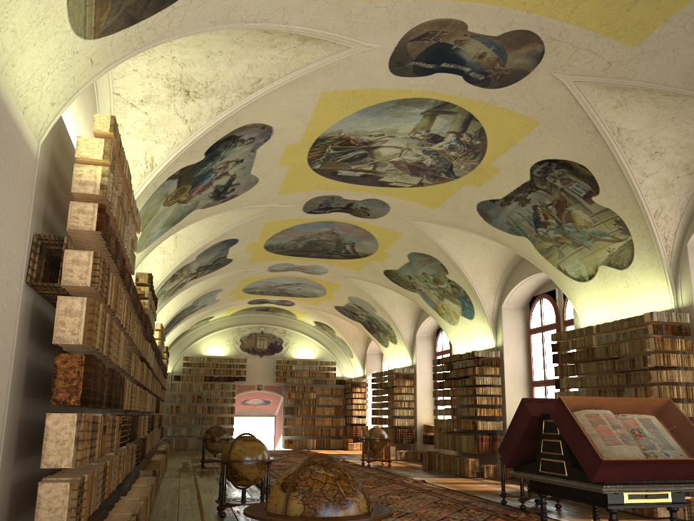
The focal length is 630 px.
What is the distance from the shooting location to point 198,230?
1728 cm

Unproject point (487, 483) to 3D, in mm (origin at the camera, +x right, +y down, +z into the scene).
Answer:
(3886, 6166, 17327)

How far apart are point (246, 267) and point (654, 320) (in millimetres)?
15089

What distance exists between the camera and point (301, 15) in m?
8.41

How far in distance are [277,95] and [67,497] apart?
697cm

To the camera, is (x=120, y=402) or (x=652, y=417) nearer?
(x=652, y=417)

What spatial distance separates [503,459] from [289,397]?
28706 mm

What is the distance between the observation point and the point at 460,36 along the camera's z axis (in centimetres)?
981

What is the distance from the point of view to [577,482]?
226 inches

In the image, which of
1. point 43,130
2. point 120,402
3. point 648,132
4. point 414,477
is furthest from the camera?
point 414,477

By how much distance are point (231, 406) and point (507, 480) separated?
19847 mm

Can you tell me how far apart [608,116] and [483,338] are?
11004 millimetres

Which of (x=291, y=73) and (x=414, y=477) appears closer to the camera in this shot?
(x=291, y=73)

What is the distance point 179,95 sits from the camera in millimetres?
9822

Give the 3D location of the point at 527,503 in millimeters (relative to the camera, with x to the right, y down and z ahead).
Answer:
(3849, 5181, 13350)

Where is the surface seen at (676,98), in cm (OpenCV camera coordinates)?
(536, -264, 1035)

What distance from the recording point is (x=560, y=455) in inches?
238

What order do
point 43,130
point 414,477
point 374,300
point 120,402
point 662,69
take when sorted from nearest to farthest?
point 43,130 → point 120,402 → point 662,69 → point 414,477 → point 374,300

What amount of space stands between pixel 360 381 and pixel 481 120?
2404 cm

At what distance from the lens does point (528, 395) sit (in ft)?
64.9

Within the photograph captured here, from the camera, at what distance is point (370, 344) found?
3458cm

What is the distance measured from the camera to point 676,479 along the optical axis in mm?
5597

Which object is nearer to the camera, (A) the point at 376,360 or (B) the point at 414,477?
(B) the point at 414,477
